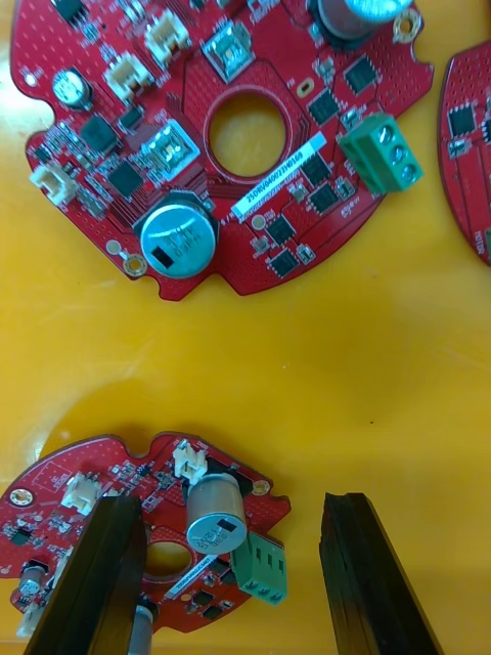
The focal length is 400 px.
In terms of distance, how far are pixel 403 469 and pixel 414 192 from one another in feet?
0.284

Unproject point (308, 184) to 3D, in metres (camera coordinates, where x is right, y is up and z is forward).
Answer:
(0.018, 0.033, 0.101)

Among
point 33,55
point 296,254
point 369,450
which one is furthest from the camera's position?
point 369,450

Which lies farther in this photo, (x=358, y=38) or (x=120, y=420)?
(x=120, y=420)

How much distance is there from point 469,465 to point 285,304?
3.26 inches

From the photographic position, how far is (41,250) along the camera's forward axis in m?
0.109

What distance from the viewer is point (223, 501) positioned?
0.107 meters

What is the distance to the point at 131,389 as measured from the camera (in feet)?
0.399

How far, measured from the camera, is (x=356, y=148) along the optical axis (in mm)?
92

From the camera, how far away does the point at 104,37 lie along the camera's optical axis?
0.084 m

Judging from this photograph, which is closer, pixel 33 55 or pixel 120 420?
pixel 33 55

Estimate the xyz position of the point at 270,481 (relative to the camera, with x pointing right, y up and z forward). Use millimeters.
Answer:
(11, -51, 124)

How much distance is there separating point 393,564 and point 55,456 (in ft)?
0.291

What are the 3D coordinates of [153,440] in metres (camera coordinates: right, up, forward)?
(-0.023, -0.035, 0.113)

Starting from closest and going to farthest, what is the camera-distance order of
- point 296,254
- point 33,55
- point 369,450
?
point 33,55
point 296,254
point 369,450

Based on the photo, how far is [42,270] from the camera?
111 millimetres

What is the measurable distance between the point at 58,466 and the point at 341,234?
0.101 m

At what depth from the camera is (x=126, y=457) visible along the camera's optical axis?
0.114 meters

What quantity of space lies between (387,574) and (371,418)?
54 mm

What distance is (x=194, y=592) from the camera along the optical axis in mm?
139

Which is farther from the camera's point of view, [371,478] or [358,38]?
[371,478]

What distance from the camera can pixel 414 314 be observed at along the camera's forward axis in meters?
0.115

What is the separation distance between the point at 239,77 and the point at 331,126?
2.4 cm
